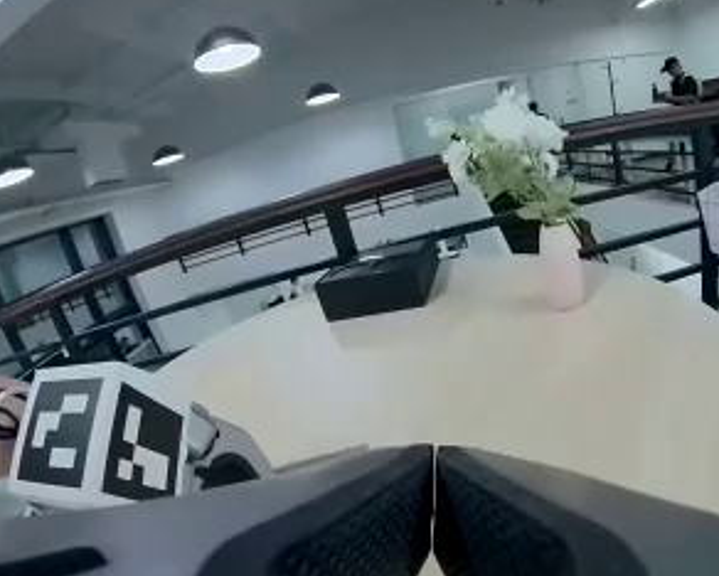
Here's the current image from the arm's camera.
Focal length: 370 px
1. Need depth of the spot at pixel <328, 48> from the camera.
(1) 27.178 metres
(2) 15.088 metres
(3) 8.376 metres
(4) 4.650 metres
4
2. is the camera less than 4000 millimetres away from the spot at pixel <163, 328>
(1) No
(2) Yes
1
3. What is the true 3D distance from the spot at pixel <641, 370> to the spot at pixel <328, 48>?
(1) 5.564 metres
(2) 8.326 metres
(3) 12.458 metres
1
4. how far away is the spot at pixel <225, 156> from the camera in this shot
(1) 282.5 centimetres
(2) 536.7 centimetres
2
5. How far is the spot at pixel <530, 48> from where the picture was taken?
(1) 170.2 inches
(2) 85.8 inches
1
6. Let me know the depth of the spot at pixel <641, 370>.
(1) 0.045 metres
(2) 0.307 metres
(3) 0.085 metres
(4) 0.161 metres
2
